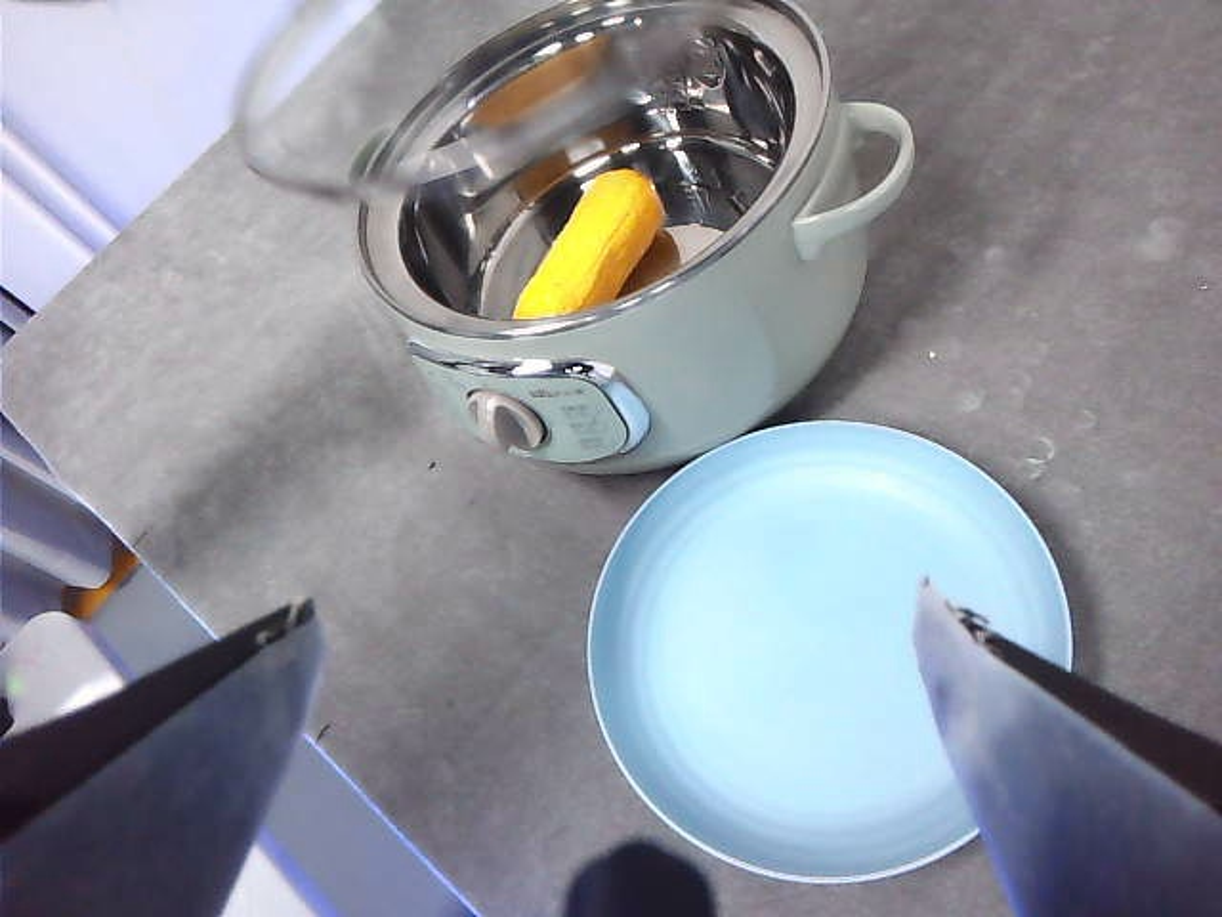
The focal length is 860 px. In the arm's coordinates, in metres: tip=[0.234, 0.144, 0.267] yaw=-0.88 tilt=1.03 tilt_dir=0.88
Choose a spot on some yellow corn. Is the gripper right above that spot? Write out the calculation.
Yellow corn: at (613, 224)
Spot straight below the gripper: (801, 892)
Error right in the picture ≈ -0.055 m
Error up in the picture ≈ 0.301 m
Picture right, in the arm's axes = (cos(yaw), sin(yaw)) = (cos(-0.88), sin(-0.88)) = (0.637, -0.771)
Picture up, in the arm's axes = (-sin(yaw), cos(yaw)) = (0.771, 0.637)
Move = error right * picture right + error up * picture up = -0.055 * (0.637, -0.771) + 0.301 * (0.771, 0.637) = (0.197, 0.234) m
New position = tip + move = (0.234, 0.144) + (0.197, 0.234) = (0.431, 0.378) m
Distance to move = sqrt(0.197^2 + 0.234^2) = 0.306 m
Lined up (within 0.02 m)? 0.306 >= 0.02, so no
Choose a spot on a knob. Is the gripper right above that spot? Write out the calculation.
Knob: at (506, 425)
Spot straight below the gripper: (801, 892)
Error right in the picture ≈ -0.107 m
Error up in the picture ≈ 0.187 m
Picture right, in the arm's axes = (cos(yaw), sin(yaw)) = (cos(-0.88), sin(-0.88)) = (0.637, -0.771)
Picture up, in the arm's axes = (-sin(yaw), cos(yaw)) = (0.771, 0.637)
Move = error right * picture right + error up * picture up = -0.107 * (0.637, -0.771) + 0.187 * (0.771, 0.637) = (0.076, 0.202) m
New position = tip + move = (0.234, 0.144) + (0.076, 0.202) = (0.310, 0.346) m
Distance to move = sqrt(0.076^2 + 0.202^2) = 0.216 m
Lined up (within 0.02 m)? 0.216 >= 0.02, so no
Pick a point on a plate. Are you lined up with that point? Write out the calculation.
Plate: at (760, 705)
Spot straight below the gripper: (801, 892)
Error right in the picture ≈ -0.011 m
Error up in the picture ≈ 0.075 m
Picture right, in the arm's axes = (cos(yaw), sin(yaw)) = (cos(-0.88), sin(-0.88)) = (0.637, -0.771)
Picture up, in the arm's axes = (-sin(yaw), cos(yaw)) = (0.771, 0.637)
Move = error right * picture right + error up * picture up = -0.011 * (0.637, -0.771) + 0.075 * (0.771, 0.637) = (0.051, 0.056) m
New position = tip + move = (0.234, 0.144) + (0.051, 0.056) = (0.285, 0.200) m
Distance to move = sqrt(0.051^2 + 0.056^2) = 0.076 m
Lined up (within 0.02 m)? 0.076 >= 0.02, so no
